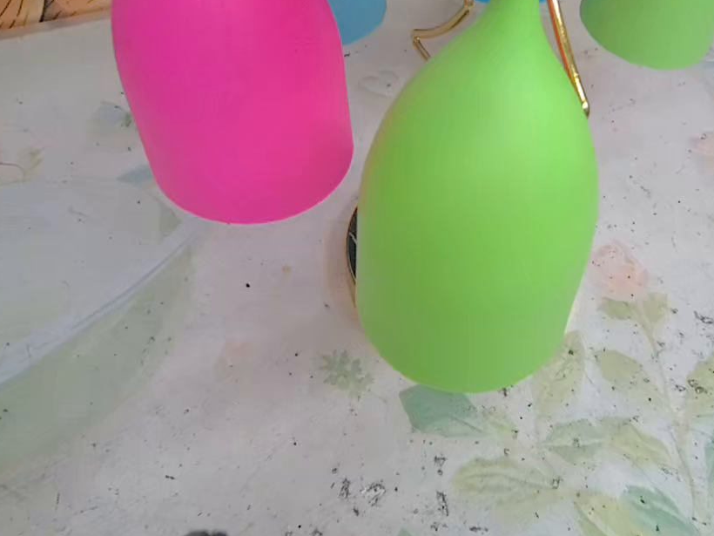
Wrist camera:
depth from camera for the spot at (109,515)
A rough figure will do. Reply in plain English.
In camera coordinates, the spot at (109,515) has a depth of 34 cm.
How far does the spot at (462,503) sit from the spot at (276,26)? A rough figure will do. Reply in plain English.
The vector from the spot at (276,26) to the spot at (462,503) has a length of 24 cm.
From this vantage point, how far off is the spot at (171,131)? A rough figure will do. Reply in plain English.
The camera depth at the spot at (171,131) is 23 cm.
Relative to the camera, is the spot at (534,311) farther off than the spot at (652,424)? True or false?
False
